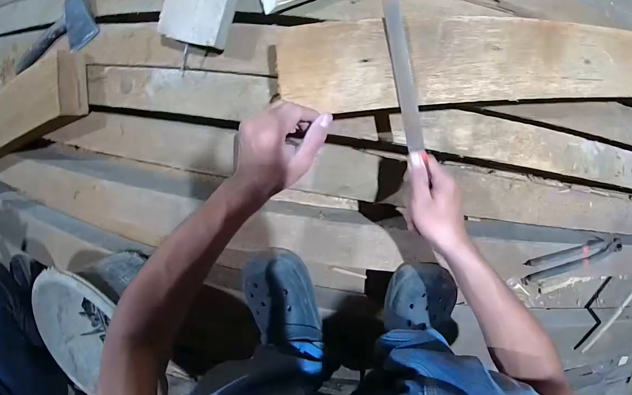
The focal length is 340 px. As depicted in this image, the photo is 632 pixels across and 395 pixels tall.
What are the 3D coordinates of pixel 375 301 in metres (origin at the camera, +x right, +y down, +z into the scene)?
(0.109, 0.203, 0.635)

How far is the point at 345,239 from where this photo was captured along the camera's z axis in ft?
1.677

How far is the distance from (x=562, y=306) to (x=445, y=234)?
55.2cm

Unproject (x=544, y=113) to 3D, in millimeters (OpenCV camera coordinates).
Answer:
(352, -130, 433)

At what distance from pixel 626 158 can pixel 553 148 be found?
185mm

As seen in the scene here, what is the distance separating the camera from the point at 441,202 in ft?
1.197

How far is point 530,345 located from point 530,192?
272 millimetres

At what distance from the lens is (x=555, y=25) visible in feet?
1.124

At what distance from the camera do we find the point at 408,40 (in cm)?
36.9

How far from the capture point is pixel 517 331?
313 mm

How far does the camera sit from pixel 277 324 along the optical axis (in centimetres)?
50.4

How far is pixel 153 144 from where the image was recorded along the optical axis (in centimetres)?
49.5

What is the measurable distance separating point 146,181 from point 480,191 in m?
0.528

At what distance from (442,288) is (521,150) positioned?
25.1 centimetres

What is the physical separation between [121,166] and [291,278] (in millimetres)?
337

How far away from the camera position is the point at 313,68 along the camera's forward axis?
0.390 m

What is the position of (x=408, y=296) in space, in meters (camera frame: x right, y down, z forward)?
(0.136, 0.152, 0.489)

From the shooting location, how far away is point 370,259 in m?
0.520
